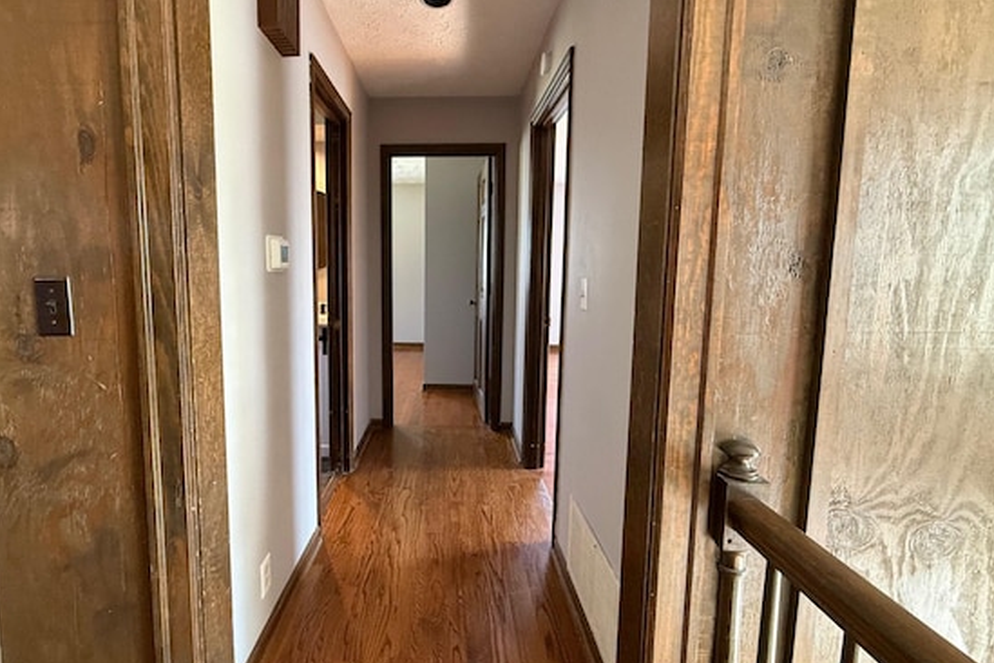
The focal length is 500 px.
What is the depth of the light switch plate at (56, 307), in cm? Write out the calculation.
Edge pixels: (51, 277), (56, 337)
Physical size ≈ 10.6 cm
Apparent size = √((56 − 51)² + (337 − 277)²) = 60 px
Depth = focal length × physical size / apparent size = 500 × 10.6 / 60 = 88.3 cm
